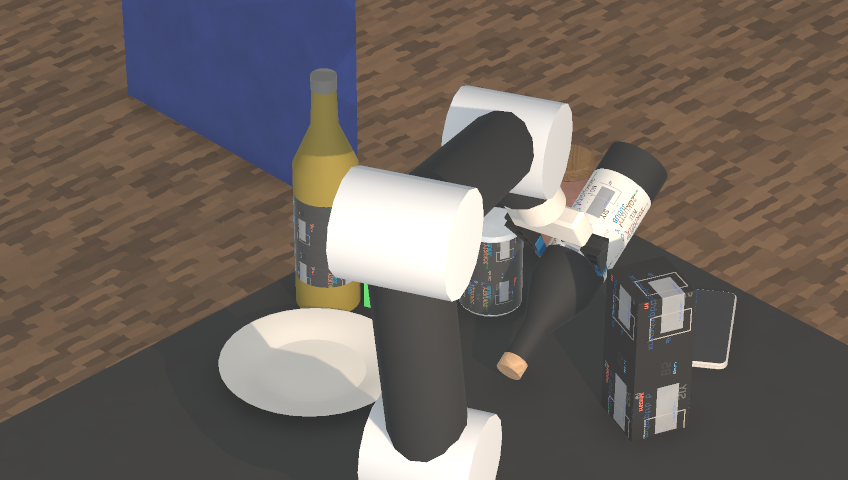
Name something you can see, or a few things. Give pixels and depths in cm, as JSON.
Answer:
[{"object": "can", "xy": [496, 270], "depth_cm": 311.9}]

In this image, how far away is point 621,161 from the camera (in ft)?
10.115

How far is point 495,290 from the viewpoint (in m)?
3.134

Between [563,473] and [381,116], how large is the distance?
7.472ft

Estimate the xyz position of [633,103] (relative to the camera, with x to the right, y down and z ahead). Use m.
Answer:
(0.400, -0.260, 5.163)

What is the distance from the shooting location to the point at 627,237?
307.3 centimetres

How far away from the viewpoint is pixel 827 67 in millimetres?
5283

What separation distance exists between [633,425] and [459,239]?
596mm

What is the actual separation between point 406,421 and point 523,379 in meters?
0.492

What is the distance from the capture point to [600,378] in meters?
3.054

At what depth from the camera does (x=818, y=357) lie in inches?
121.63

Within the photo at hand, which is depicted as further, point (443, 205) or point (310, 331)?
point (310, 331)

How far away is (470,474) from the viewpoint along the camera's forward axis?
2.605m

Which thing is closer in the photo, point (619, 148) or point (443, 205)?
point (443, 205)

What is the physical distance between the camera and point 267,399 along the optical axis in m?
3.000

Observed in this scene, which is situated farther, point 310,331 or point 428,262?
point 310,331

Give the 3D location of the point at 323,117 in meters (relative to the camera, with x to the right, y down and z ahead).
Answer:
(-0.113, -0.138, 3.040)

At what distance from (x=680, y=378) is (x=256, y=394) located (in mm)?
471
